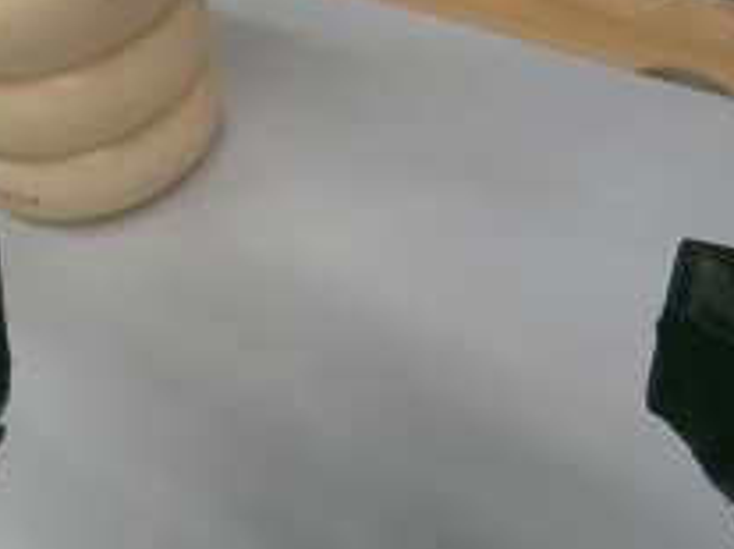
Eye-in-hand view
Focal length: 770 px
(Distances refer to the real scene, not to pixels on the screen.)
**How much is the distance from the spot at pixel (x=5, y=352) to the spot at pixel (x=512, y=547)?**
15.1 cm

**Measure the spot at pixel (x=37, y=23) to the cup at (x=51, y=61), straight line.**
1.4 cm

**Estimate how far from the lens the spot at pixel (x=469, y=462) is.**
21.3 cm

